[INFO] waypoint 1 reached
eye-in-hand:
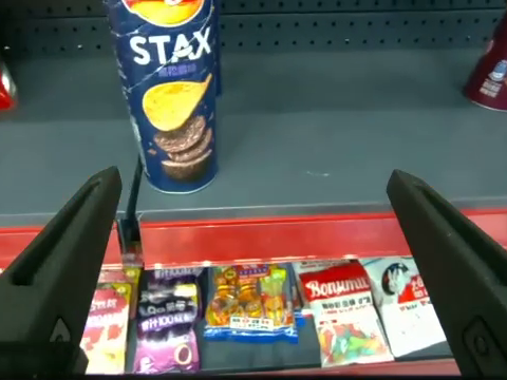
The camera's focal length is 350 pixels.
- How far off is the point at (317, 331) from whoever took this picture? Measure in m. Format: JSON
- {"result_m": 0.597}
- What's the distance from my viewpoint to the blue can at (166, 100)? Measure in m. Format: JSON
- {"result_m": 0.222}
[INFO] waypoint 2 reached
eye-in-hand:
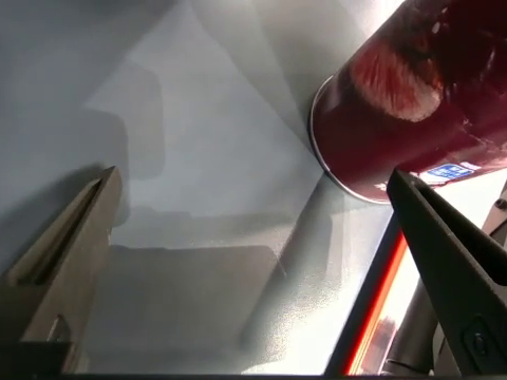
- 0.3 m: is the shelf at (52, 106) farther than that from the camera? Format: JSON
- {"result": false}
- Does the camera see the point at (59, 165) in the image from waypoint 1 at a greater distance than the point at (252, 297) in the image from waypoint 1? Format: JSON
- {"result": false}
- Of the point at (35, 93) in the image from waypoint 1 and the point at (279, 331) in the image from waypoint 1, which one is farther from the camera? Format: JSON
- {"result": "point at (279, 331) in the image from waypoint 1"}
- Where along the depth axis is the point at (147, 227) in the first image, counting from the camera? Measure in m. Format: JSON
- {"result_m": 0.259}
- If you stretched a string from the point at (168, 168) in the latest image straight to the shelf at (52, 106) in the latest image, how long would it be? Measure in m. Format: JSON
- {"result_m": 0.048}
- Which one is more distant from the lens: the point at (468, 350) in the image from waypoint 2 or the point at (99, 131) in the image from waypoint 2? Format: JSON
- {"result": "point at (99, 131) in the image from waypoint 2"}
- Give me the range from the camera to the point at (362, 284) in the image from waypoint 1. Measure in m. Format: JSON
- {"result_m": 0.628}
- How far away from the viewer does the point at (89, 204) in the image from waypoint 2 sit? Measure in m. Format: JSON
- {"result_m": 0.104}
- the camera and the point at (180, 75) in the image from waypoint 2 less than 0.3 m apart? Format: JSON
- {"result": true}
